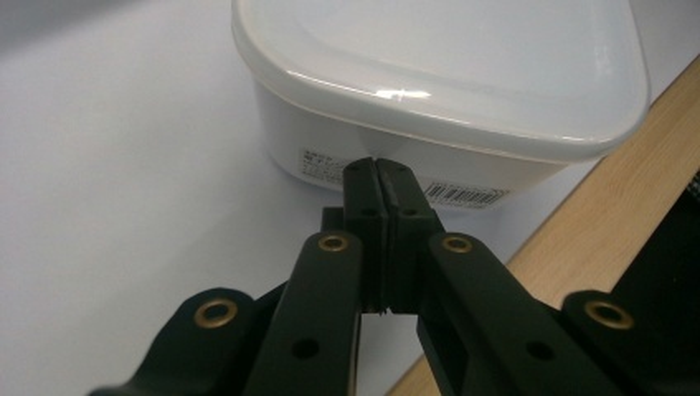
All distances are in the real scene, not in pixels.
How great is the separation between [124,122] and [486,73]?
0.133 meters

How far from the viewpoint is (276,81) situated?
0.296 feet

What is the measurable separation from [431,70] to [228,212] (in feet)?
0.282

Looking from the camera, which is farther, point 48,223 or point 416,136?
point 48,223

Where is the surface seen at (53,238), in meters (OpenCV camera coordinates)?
(-0.100, 0.014, 0.120)

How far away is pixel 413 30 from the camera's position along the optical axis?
0.332ft

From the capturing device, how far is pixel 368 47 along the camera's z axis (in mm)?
96

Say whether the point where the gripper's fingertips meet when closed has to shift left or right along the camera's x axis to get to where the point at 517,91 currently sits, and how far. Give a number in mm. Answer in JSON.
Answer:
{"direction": "right", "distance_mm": 37}

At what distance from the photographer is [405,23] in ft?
0.333

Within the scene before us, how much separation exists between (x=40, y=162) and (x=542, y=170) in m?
0.174

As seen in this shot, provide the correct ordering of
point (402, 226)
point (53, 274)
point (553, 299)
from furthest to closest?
point (553, 299), point (53, 274), point (402, 226)

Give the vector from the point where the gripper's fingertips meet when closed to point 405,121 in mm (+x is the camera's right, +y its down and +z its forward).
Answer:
(5, -22, -18)

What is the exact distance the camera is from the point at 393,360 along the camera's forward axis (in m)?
0.122

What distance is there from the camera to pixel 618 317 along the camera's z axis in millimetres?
61

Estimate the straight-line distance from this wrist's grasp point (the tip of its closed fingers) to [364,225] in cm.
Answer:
3.0

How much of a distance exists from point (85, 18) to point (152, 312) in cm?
13.2

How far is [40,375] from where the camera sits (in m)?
0.105

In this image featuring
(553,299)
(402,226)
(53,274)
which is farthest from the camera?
(553,299)

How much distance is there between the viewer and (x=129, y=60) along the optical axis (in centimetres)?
15.1

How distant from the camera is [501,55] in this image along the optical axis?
0.338 ft

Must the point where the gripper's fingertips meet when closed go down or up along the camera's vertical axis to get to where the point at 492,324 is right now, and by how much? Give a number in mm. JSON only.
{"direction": "down", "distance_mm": 18}

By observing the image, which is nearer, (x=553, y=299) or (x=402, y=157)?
(x=402, y=157)

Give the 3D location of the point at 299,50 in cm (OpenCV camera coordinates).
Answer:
(-1.3, -3.8, 9.1)

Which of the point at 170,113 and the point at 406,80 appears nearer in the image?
the point at 406,80

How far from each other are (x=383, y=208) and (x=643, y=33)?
0.799 ft

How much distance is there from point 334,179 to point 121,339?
0.282 ft

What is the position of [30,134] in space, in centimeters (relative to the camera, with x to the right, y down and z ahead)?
(-11.9, -2.4, 13.2)
